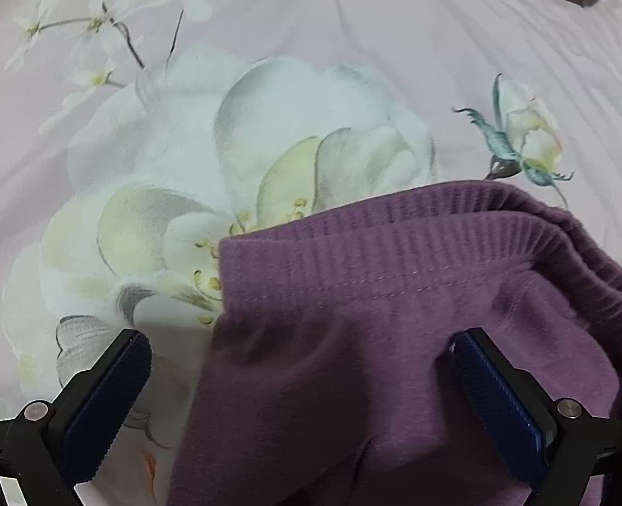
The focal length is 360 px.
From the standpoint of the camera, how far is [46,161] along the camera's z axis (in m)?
0.12

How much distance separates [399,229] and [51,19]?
0.19 m

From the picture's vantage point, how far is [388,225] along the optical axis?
0.12 m

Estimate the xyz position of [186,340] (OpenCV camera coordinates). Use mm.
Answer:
(-45, 32, 124)

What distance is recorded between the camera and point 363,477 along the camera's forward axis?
0.09 meters

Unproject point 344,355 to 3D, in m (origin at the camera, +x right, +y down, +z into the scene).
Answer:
(0.010, 0.030, 0.105)

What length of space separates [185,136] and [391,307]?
0.331 feet

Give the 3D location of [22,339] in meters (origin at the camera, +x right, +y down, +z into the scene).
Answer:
(-0.110, 0.036, 0.105)

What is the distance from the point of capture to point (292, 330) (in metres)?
0.11

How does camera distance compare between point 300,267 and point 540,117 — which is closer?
point 300,267

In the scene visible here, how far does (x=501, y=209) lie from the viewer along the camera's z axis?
132mm

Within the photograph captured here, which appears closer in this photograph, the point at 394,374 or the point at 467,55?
the point at 394,374

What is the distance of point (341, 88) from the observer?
5.97 inches

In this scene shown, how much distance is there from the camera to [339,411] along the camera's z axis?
0.322 ft

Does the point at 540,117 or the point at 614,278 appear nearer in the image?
the point at 614,278

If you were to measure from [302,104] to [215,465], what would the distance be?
0.456ft

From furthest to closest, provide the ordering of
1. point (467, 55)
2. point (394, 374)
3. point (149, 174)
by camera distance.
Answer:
point (467, 55) > point (149, 174) > point (394, 374)

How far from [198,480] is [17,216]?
119 millimetres

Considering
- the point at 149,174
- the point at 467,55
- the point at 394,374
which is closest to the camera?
the point at 394,374

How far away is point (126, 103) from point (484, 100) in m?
0.18

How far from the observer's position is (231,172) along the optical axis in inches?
5.40

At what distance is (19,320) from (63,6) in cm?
15.3

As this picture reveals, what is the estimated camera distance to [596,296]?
11.6cm
